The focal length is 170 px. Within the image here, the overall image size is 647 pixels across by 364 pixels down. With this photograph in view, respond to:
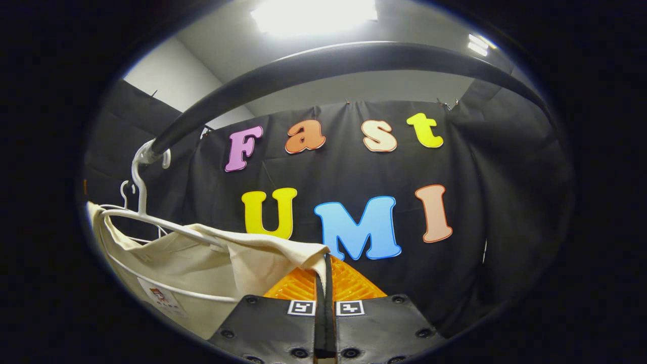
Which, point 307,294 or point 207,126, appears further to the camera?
point 207,126

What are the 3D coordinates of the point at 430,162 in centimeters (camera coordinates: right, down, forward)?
(53.5, -13.3, 68.0)

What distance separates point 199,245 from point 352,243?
0.592 metres

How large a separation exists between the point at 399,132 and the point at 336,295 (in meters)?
0.929

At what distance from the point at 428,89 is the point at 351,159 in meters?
2.124

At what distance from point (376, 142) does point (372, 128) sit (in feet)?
0.394

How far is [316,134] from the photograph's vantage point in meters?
0.875

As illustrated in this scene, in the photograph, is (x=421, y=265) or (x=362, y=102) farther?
(x=362, y=102)

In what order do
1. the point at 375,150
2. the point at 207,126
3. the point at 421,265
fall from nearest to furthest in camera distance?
the point at 421,265 → the point at 375,150 → the point at 207,126

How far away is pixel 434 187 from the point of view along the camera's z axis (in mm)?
632

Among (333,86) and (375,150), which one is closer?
(375,150)

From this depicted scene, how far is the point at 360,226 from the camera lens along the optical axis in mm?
655

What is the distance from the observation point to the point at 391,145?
764mm

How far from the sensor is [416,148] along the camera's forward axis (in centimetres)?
72.8

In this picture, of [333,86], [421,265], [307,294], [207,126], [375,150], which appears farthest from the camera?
[333,86]

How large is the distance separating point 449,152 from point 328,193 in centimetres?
70.6

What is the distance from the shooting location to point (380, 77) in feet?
5.137

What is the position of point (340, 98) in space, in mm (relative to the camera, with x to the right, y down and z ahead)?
(229, -1380, 1953)

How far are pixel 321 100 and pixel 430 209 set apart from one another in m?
2.090

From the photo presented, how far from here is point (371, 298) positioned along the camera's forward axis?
0.249ft

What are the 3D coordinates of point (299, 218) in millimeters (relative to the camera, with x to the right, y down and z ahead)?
(-109, 162, 698)

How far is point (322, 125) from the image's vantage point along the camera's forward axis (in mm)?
904

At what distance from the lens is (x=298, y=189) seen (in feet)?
2.459
